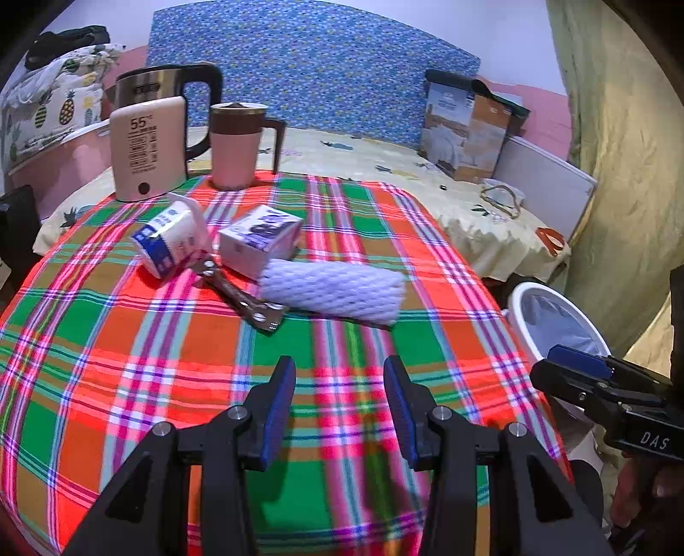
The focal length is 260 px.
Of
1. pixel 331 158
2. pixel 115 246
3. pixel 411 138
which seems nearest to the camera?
pixel 115 246

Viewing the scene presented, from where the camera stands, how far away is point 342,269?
20.3 cm

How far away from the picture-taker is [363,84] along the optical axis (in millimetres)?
1088

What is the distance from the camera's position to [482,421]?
15.6 centimetres

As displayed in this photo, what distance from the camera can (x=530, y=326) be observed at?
356 millimetres

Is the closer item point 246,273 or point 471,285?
point 246,273

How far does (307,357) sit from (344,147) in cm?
119.3

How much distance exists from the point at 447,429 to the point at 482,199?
1.145 meters

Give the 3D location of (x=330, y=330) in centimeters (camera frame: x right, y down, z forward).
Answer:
(-0.6, 2.7, 19.8)

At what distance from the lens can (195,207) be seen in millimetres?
195

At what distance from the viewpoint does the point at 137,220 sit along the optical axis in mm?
258

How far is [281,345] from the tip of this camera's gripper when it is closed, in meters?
0.063

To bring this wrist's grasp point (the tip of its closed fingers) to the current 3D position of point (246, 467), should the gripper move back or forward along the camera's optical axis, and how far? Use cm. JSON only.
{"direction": "back", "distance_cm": 6.8}

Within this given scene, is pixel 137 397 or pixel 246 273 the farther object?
pixel 246 273

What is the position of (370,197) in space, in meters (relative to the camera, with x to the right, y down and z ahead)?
(0.053, -0.164, 0.419)

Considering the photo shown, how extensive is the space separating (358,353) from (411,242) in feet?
0.634

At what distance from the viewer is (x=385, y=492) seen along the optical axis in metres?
0.115

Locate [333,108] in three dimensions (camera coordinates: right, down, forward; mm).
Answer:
(-26, -1009, 1168)

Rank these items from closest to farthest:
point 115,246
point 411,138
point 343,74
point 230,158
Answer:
point 115,246, point 230,158, point 343,74, point 411,138

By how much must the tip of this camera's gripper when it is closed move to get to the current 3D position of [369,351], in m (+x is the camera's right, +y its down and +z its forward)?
(0.023, 0.007, 0.060)

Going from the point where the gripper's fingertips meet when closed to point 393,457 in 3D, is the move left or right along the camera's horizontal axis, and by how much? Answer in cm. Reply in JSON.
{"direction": "right", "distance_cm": 3.3}

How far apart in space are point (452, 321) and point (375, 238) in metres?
0.141

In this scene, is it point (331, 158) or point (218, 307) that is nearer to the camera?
point (218, 307)

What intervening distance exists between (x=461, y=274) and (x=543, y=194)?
3.774 ft

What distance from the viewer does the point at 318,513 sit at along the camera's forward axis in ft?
0.333

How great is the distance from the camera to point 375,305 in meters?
0.202

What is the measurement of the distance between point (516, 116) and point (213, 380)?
167.8 centimetres
